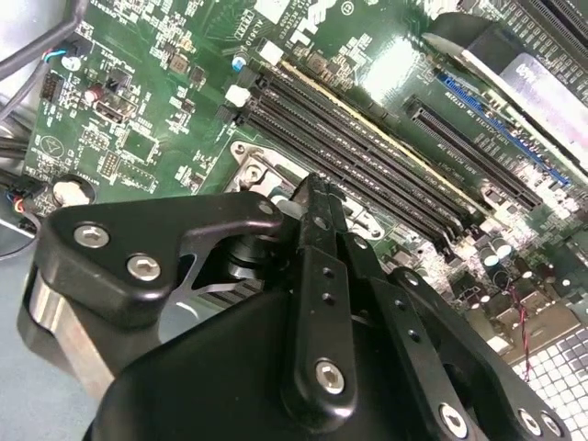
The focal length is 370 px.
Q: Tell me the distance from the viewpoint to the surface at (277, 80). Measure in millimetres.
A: 166
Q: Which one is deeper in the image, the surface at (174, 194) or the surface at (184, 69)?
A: surface at (174, 194)
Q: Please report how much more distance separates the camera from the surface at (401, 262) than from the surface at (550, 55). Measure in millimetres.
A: 65
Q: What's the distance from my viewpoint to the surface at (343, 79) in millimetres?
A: 170
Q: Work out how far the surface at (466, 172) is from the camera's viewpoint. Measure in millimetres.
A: 193
